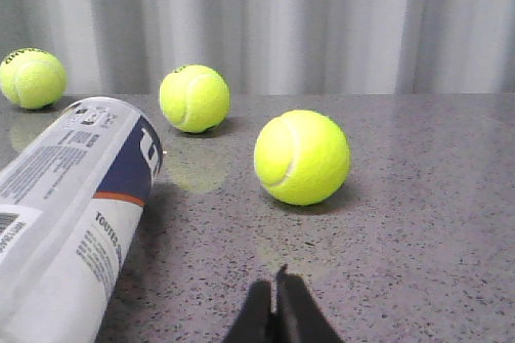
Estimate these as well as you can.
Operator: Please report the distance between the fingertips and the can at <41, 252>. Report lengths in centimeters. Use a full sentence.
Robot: Distance from the claw tips to the can at <41, 252> is estimated at 10.9 centimeters.
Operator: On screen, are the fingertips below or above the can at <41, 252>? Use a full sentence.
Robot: The fingertips appear below the can at <41, 252> in the shot.
